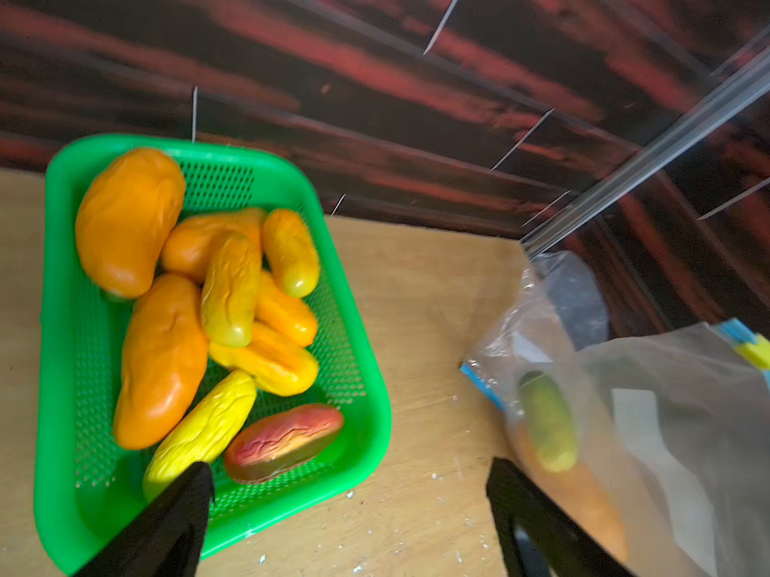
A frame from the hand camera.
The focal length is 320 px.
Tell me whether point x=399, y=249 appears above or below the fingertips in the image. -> above
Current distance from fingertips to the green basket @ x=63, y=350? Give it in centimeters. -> 24.8 centimeters
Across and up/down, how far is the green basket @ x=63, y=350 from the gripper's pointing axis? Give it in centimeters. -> left by 20.4 centimeters, down by 5.3 centimeters
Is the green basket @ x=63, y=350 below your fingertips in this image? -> no
